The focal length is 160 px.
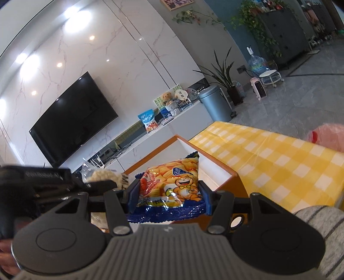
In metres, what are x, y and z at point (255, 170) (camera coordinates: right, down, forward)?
(0.189, 0.057, 0.318)

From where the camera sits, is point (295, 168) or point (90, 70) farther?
point (90, 70)

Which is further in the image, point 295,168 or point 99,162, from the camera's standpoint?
point 99,162

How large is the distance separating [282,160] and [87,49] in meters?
2.195

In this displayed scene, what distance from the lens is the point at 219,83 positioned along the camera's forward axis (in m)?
1.939

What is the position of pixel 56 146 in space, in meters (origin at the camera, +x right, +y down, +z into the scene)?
(-1.475, 0.021, 1.731)

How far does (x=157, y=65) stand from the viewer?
1800 millimetres

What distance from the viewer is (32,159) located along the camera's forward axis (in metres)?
1.759

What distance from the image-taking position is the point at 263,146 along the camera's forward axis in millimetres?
365

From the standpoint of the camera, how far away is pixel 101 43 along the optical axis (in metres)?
1.595

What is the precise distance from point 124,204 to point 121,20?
2271 millimetres

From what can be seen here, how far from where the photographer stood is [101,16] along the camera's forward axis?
1478 millimetres

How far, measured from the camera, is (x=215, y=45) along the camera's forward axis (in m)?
1.838

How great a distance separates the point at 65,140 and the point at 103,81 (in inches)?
34.55

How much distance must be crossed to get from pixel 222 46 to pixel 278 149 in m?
2.117

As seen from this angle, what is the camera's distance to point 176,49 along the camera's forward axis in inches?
70.13

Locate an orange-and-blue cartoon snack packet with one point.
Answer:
[172, 183]

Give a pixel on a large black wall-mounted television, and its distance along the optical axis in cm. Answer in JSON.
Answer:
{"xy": [73, 120], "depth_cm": 170.0}

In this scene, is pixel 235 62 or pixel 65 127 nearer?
pixel 65 127
